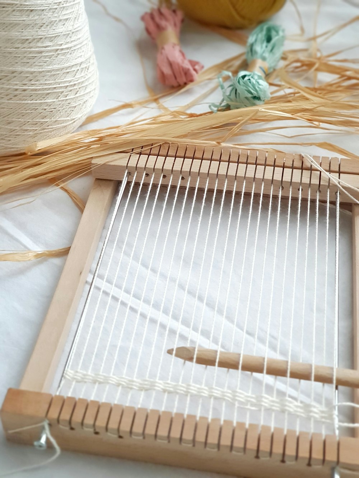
Guess how far the pink raffia bundle at (170, 47) is from the lens. Tell me briefly.
29.0 inches from the camera.

Along the camera's depth axis, how much farther is the surface at (274, 55) than the surface at (42, 200)? Answer in a sentence.
It's 3.9 inches deeper.

From the camera's viewpoint, is the surface at (103, 12) closer in than the mint green raffia bundle at (255, 71)?
No.

distance from the pink raffia bundle at (170, 47) to the mint green raffia bundle at (255, 71)? Tell me briefly.
approx 3.5 inches

The surface at (219, 310) is how far from the camera? Tell me briefly.
21.8 inches.

For the log: distance between the surface at (219, 310) and the surface at (42, 200)? Tell me briefly.
Best guess: 6.9 inches.

How far do you reckon the surface at (274, 55) is from the surface at (103, 12)? Answer in a sentence.
It's about 7.9 inches.

